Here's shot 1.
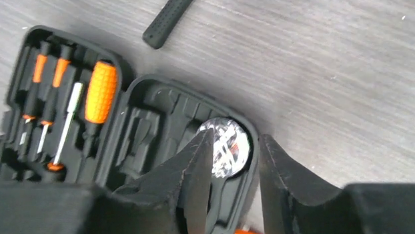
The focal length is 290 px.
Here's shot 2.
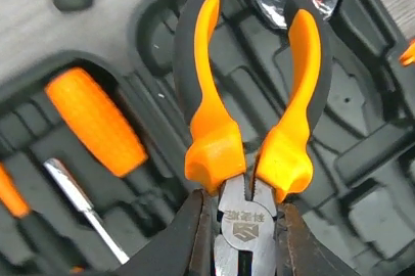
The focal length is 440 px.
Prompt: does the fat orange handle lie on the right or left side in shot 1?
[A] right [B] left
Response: [B]

